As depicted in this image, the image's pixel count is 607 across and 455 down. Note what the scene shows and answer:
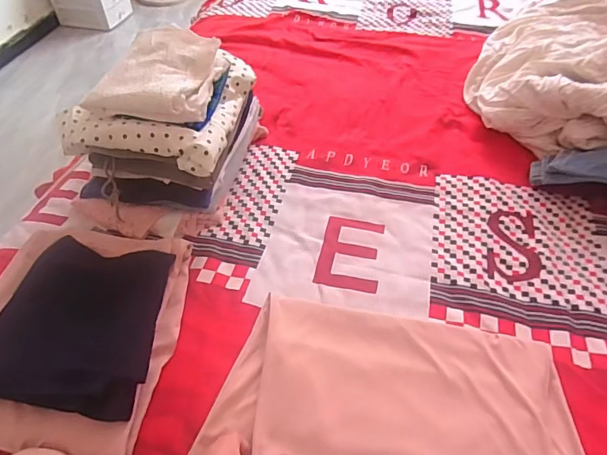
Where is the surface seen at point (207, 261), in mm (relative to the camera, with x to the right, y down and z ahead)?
(-172, 60, 783)

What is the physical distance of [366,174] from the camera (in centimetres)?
95.3

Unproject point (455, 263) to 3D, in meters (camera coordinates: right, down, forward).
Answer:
(0.267, 0.061, 0.793)

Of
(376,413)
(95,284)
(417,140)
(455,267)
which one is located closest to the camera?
(376,413)

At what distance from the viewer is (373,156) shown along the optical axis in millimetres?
985

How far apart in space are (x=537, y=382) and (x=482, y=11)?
4.119 feet

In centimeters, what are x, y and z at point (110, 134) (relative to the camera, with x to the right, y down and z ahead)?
(-32.4, -15.7, 72.4)

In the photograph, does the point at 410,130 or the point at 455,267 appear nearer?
the point at 455,267

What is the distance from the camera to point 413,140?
3.348 ft

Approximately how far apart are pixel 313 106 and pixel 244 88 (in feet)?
0.837

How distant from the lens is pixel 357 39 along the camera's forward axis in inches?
51.81

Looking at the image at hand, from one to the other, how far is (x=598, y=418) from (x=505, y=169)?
0.513 m

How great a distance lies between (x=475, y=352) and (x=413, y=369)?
96 mm

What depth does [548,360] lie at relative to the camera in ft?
2.184

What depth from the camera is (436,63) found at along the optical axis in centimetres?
121.8

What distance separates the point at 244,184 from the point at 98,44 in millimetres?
1873

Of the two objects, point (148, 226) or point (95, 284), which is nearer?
point (95, 284)

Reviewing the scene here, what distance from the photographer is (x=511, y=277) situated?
2.549 ft

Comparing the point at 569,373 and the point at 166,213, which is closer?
the point at 569,373

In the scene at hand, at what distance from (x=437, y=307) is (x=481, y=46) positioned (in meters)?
0.903

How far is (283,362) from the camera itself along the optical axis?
2.121 feet

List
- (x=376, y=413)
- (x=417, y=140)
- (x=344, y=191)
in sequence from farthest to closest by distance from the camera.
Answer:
1. (x=417, y=140)
2. (x=344, y=191)
3. (x=376, y=413)

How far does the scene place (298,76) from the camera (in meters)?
1.179
